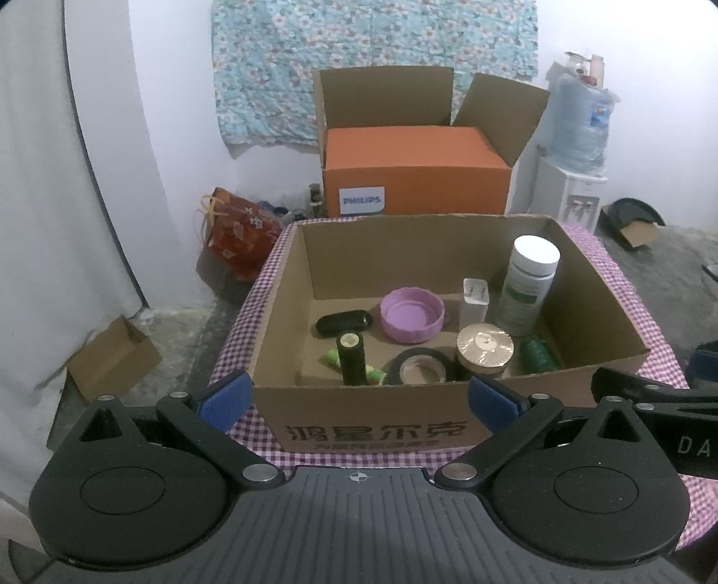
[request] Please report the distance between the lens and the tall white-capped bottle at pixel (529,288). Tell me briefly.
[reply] That's 32.5 centimeters.
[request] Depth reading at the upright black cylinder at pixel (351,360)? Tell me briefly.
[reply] Around 27.9 centimeters.
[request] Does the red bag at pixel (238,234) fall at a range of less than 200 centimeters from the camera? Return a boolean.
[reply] True
